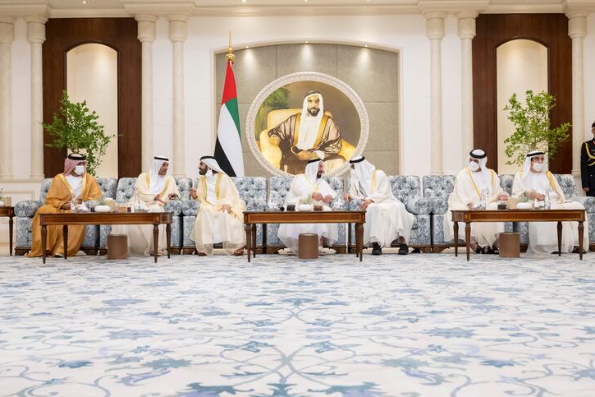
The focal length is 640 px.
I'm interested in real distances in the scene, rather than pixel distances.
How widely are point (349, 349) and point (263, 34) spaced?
31.4 feet

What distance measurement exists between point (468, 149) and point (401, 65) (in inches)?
75.4

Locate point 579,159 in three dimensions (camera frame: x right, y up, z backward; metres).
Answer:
(4.96, 0.69, -11.27)

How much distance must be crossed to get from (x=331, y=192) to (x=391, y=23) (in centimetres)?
430

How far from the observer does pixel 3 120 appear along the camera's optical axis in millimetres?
11579

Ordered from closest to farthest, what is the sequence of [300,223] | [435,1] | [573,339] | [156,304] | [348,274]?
[573,339], [156,304], [348,274], [300,223], [435,1]

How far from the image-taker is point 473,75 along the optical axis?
11.6 meters

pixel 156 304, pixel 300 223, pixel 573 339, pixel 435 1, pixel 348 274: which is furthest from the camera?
pixel 435 1

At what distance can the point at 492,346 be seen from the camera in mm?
2971

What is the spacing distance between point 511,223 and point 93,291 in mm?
5655

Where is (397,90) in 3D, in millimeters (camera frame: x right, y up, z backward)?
(1842, 1977, -11846)

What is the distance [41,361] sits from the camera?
2.79 metres

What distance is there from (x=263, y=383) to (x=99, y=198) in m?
6.18

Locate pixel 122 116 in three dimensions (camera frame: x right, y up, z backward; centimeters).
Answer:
(-319, 150, -1184)

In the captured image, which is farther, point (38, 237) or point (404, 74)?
point (404, 74)

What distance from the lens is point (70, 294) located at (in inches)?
189

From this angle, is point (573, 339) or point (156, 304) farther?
point (156, 304)

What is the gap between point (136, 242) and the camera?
866 centimetres

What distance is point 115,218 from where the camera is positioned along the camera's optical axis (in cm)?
727

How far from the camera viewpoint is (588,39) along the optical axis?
450 inches

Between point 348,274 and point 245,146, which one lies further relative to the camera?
point 245,146

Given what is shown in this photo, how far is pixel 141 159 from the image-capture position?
38.4 ft

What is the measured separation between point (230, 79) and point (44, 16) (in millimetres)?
3684
